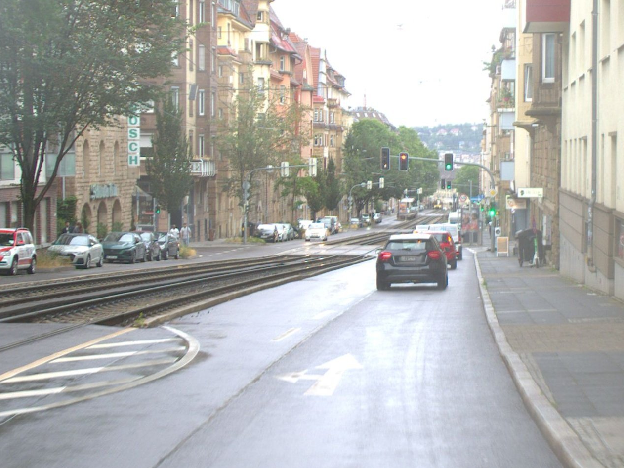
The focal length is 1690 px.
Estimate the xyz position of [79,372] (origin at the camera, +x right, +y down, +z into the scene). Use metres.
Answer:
(-2.31, 1.36, 16.79)

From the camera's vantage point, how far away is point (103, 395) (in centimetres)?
1437

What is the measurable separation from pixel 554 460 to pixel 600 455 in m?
0.61

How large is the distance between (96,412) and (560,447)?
4.14m

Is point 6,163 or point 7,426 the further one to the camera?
point 6,163

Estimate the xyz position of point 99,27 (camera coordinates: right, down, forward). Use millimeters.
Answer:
(-7378, -7114, 58939)

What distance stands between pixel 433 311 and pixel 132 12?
35.3 m

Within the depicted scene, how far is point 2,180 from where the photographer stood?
70274 mm

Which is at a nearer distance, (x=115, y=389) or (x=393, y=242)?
(x=115, y=389)

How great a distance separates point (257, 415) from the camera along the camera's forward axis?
1281cm

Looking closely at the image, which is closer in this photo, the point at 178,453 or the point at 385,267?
the point at 178,453

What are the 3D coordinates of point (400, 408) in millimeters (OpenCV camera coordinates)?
(713, 1397, 13572)

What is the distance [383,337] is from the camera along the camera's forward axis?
21.5 meters

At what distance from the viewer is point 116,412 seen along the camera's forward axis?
42.6 ft

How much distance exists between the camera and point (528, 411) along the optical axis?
43.1ft

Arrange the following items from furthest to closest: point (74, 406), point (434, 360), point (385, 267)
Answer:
1. point (385, 267)
2. point (434, 360)
3. point (74, 406)

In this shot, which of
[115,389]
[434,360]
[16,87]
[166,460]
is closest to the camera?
[166,460]

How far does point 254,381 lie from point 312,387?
0.78 m

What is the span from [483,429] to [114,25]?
168 ft

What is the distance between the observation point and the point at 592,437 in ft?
34.4

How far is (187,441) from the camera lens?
1136cm

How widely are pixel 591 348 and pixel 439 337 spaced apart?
368cm

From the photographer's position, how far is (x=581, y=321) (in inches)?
914
